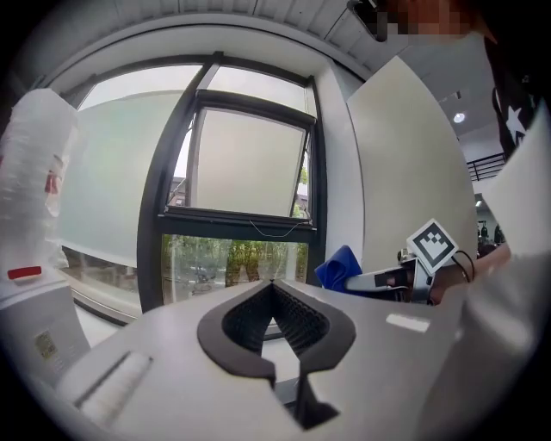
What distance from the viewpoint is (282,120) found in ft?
2.661

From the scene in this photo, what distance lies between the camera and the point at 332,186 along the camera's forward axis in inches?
28.49

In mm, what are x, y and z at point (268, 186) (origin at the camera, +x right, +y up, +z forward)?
(-41, 230, 908)

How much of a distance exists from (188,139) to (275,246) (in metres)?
0.930

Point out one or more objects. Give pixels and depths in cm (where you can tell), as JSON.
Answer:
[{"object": "cloth", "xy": [337, 269], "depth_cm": 20.4}, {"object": "dark-framed window", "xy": [249, 164]}]

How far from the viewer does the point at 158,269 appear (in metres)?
0.524

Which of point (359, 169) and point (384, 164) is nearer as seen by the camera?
point (384, 164)

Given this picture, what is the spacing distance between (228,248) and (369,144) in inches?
36.52

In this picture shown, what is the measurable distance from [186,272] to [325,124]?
4.467 ft

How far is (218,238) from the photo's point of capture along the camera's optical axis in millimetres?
596

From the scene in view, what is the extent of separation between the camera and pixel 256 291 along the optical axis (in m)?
0.089

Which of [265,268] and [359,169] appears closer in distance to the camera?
[359,169]

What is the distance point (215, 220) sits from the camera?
581 mm

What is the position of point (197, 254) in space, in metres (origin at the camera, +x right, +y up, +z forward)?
(-0.446, -0.210, 0.682)

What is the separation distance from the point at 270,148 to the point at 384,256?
93.0 centimetres

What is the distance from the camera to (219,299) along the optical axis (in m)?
0.073

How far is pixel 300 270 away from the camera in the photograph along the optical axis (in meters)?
0.840
